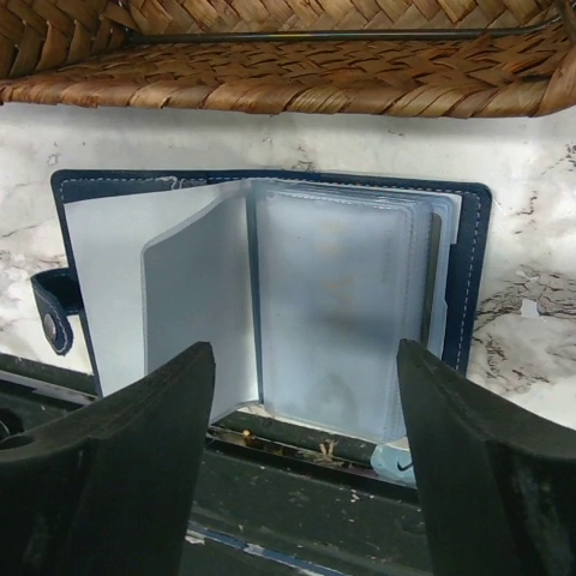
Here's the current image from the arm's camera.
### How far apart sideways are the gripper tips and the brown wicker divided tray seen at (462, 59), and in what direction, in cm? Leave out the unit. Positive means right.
3.7

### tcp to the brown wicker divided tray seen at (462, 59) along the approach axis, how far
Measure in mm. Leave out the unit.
25

